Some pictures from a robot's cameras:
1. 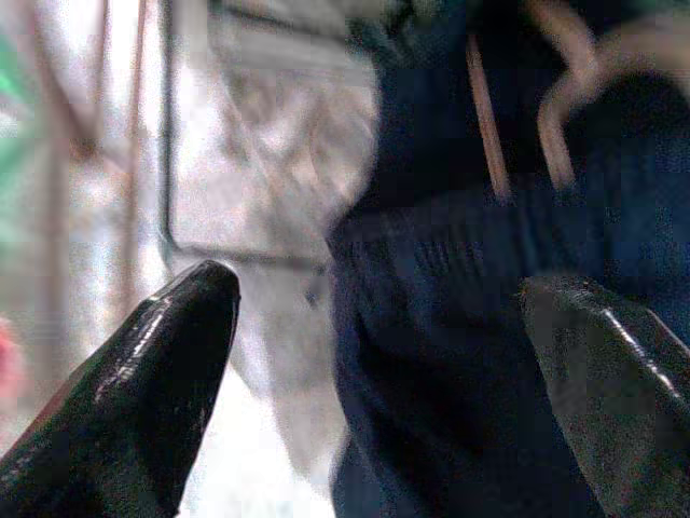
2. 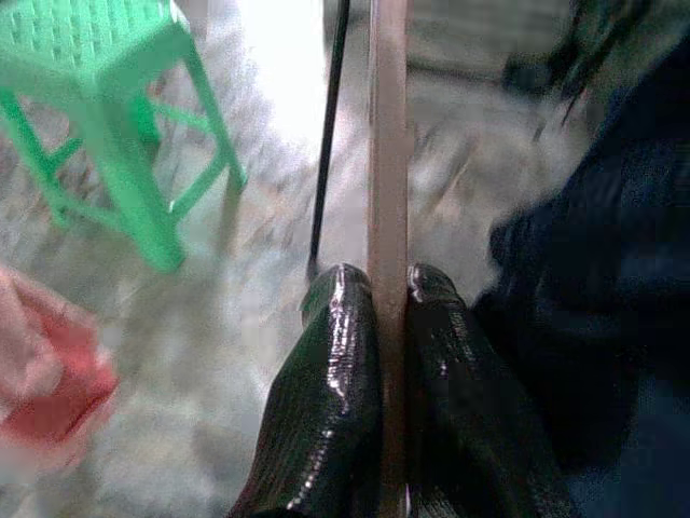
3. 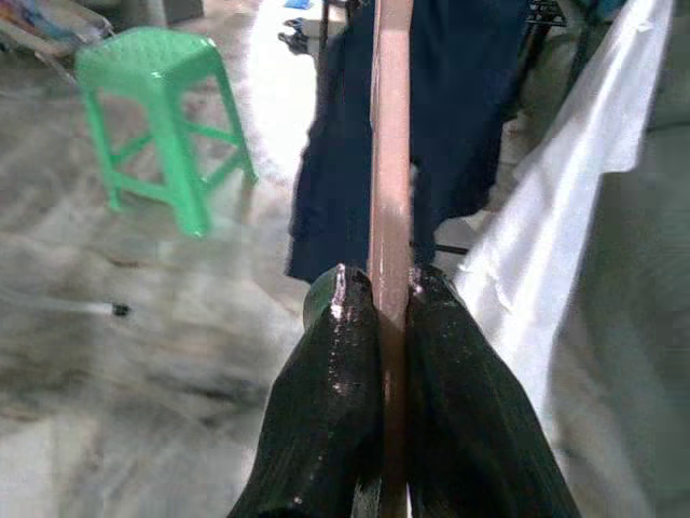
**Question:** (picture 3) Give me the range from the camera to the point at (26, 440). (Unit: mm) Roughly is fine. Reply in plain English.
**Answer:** Depth: 777 mm.

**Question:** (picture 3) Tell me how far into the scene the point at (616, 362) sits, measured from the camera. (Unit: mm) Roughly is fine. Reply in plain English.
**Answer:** 897 mm.

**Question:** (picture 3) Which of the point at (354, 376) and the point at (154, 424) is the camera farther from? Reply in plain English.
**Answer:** The point at (154, 424) sits farther back.

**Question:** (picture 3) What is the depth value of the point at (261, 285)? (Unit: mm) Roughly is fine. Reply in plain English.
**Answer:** Around 1012 mm.

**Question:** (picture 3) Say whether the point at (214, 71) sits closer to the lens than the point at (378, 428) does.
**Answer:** Nope.

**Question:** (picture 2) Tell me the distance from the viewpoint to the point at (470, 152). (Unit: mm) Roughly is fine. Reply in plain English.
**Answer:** Roughly 1085 mm from the viewpoint.

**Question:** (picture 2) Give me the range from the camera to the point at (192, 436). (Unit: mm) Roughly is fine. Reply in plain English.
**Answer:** It's roughly 702 mm from the lens.

